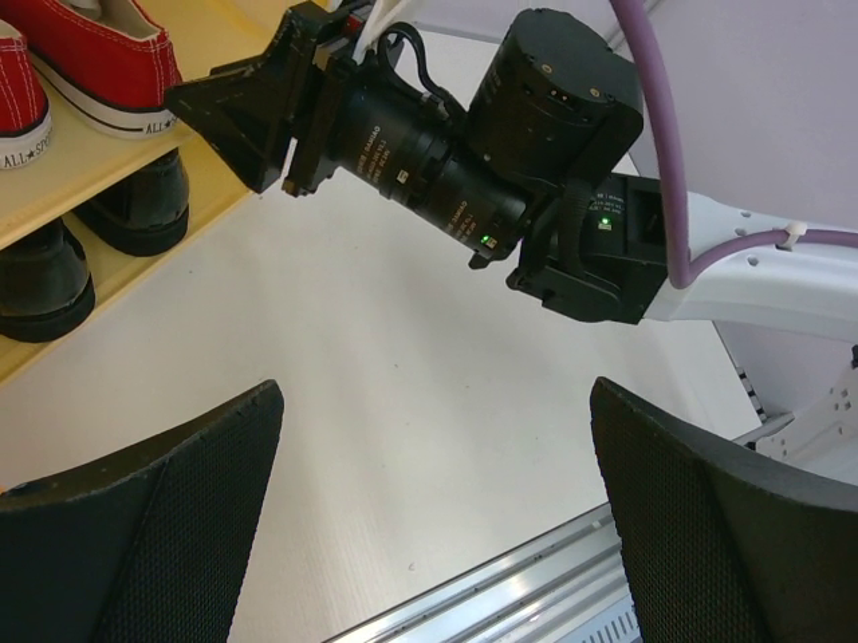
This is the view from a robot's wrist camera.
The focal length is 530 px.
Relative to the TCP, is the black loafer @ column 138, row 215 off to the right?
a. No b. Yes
a. No

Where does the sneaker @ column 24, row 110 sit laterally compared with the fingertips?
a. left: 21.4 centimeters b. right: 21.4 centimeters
a. left: 21.4 centimeters

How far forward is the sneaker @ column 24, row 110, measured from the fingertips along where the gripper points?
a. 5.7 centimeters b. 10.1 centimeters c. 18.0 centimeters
c. 18.0 centimeters

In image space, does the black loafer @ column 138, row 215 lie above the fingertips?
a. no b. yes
b. yes

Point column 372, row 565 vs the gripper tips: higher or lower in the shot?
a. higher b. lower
b. lower

